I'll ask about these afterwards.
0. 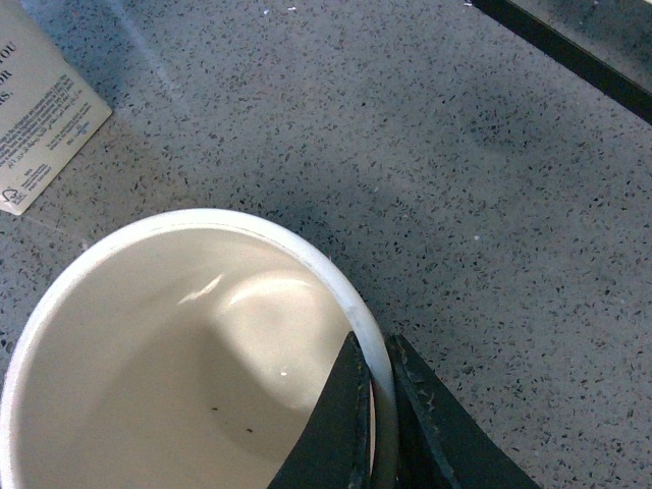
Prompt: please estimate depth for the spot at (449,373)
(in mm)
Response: 180 mm

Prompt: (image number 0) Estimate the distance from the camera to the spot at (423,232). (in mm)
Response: 195 mm

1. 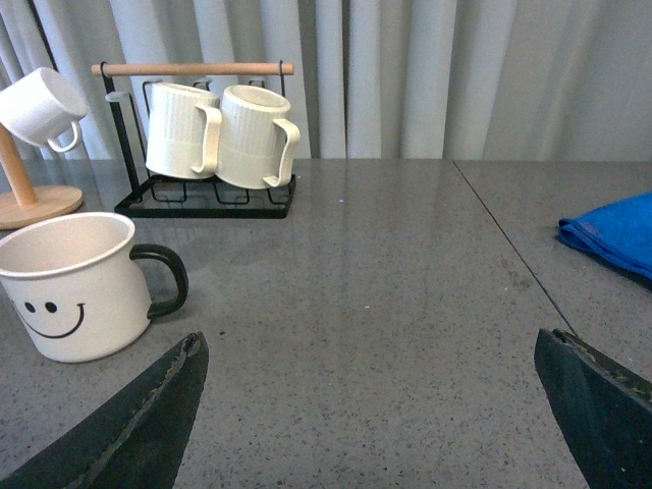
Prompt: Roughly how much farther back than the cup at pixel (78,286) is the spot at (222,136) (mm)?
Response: 181 mm

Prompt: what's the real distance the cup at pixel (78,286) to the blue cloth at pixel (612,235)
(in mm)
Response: 495 mm

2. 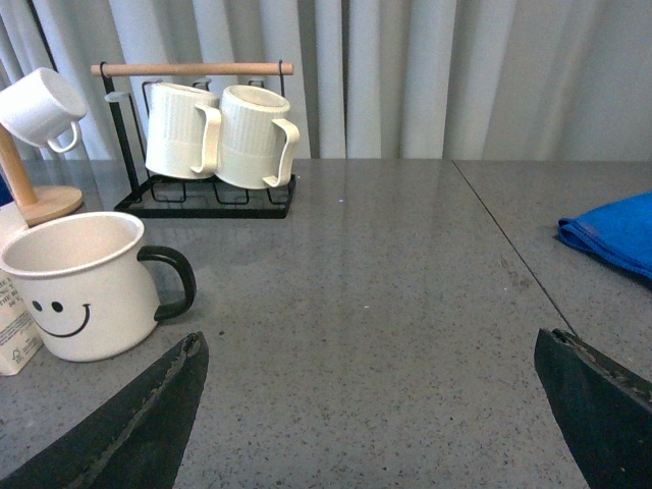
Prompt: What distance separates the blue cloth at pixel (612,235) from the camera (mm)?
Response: 424 mm

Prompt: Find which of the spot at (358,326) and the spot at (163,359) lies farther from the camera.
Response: The spot at (358,326)

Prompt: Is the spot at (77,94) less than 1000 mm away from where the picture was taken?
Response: Yes

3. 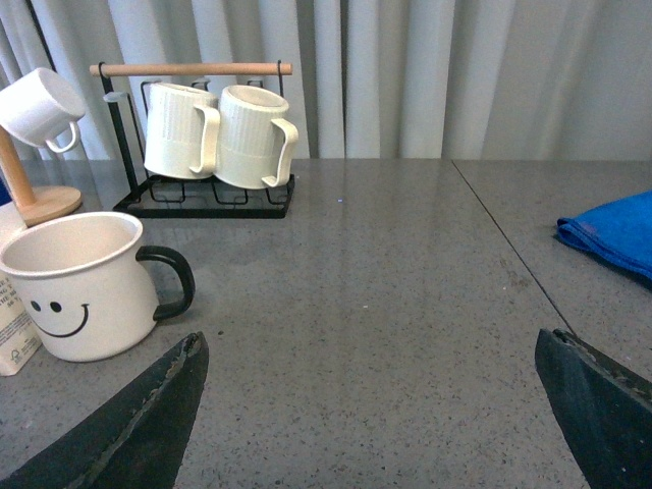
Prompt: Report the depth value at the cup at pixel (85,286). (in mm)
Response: 271 mm

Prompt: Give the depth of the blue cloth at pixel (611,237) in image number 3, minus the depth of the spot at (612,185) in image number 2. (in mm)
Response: -191 mm

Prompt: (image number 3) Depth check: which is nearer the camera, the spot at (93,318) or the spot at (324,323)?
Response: The spot at (93,318)

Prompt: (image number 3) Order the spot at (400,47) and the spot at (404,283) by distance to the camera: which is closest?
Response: The spot at (404,283)

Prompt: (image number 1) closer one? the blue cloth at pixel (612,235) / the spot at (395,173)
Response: The blue cloth at pixel (612,235)

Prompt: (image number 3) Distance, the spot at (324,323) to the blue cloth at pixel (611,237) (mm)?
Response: 320 mm

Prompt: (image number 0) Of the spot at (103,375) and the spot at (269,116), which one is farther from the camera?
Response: The spot at (269,116)

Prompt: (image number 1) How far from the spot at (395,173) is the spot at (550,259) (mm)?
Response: 299 mm

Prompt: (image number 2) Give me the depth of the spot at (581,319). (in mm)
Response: 345 mm

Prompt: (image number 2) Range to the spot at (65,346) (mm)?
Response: 290 mm

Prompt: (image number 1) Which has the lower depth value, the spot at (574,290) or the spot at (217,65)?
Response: The spot at (574,290)

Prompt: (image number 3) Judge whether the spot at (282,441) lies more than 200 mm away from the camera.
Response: Yes

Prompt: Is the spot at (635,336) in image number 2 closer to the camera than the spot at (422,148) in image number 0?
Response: No

